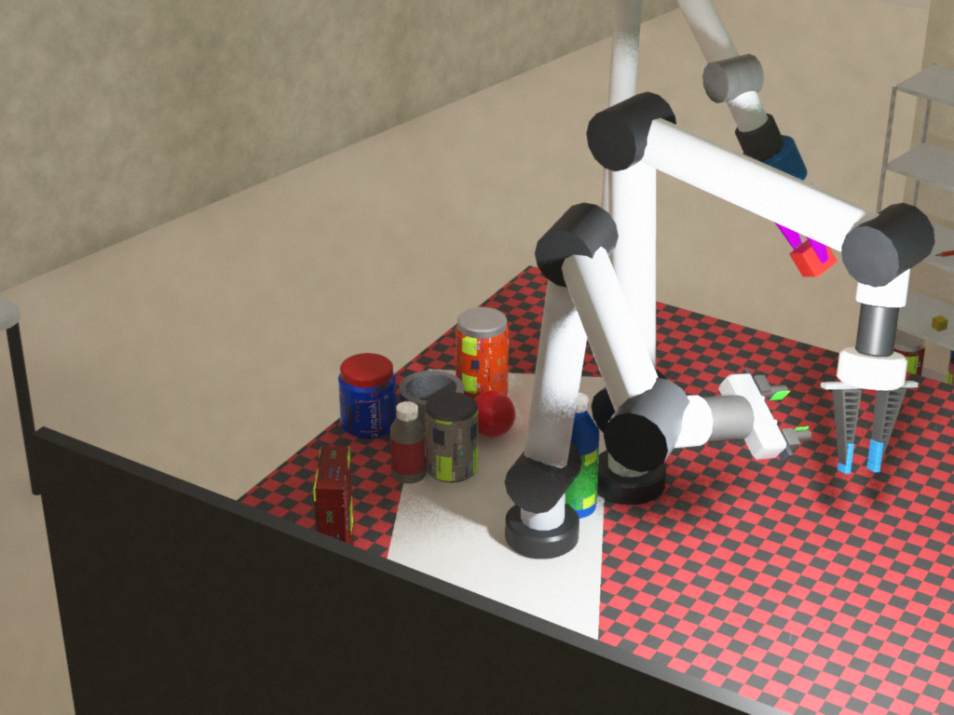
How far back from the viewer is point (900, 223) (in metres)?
2.074

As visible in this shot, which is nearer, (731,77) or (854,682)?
(854,682)

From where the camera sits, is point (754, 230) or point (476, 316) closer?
point (476, 316)

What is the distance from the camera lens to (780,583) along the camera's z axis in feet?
7.448

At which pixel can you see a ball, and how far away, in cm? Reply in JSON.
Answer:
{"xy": [495, 413], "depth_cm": 251.9}

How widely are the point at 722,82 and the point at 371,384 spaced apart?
66.6cm

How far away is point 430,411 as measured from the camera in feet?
7.944

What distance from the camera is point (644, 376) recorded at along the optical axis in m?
1.960

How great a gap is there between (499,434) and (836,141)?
323.1 cm

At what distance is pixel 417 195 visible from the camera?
5143mm

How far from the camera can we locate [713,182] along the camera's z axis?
214.4 centimetres

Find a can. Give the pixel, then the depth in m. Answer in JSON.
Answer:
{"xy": [451, 437], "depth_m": 2.420}

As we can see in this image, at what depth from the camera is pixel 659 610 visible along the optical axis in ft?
7.293

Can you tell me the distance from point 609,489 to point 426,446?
26.6cm

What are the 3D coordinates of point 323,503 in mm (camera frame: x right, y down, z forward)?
(-190, 181, 2167)

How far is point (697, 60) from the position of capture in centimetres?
607.2

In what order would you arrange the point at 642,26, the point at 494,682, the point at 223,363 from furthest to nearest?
the point at 642,26
the point at 223,363
the point at 494,682

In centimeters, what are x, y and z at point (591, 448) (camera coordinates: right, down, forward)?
(15.3, 12.2, 233.8)

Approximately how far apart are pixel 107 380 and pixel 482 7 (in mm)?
2082
